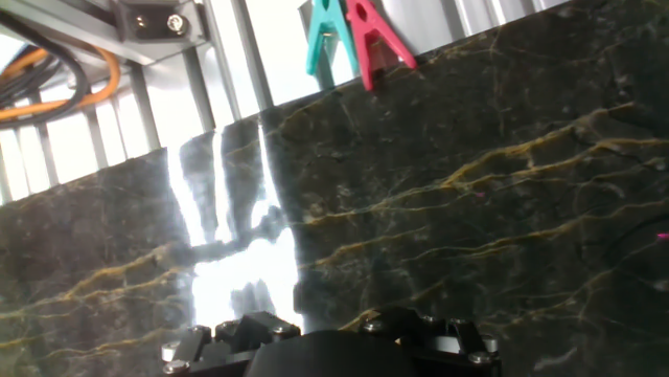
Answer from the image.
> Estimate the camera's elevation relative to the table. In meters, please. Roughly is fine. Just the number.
0.27
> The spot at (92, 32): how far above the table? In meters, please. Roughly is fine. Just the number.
0.06
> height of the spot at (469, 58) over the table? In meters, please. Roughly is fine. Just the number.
0.00
